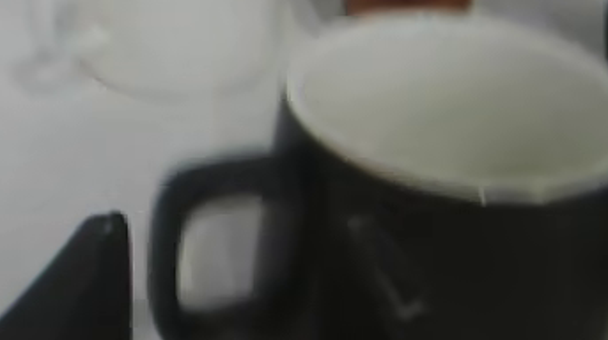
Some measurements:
**Compute the distance along the gripper's forward axis from the finger tips to the handle near (167, 259). (in meters) Number only.**
0.074

**Hey, is the hand aimed at the handle near (167, 259) to within about 0.03 m? Return a boolean.**
false

